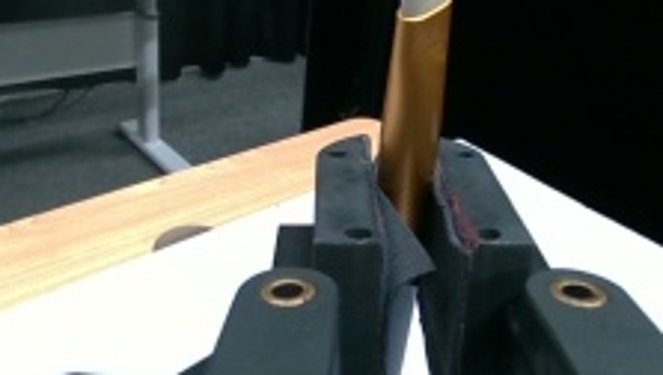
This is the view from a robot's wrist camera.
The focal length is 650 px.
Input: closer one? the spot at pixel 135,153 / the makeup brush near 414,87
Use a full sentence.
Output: Between the spot at pixel 135,153 and the makeup brush near 414,87, the one closer to the camera is the makeup brush near 414,87.
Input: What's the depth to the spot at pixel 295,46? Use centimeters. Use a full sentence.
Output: From where the picture was taken, the spot at pixel 295,46 is about 250.6 centimeters away.
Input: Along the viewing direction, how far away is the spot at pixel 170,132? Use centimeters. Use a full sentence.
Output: Looking through the camera, the spot at pixel 170,132 is about 197.5 centimeters away.
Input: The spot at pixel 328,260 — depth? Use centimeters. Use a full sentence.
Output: Looking through the camera, the spot at pixel 328,260 is about 7.9 centimeters away.
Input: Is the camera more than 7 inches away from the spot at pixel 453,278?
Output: No.
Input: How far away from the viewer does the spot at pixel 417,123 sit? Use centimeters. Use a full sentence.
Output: Measured from the camera, the spot at pixel 417,123 is 9.3 centimeters away.
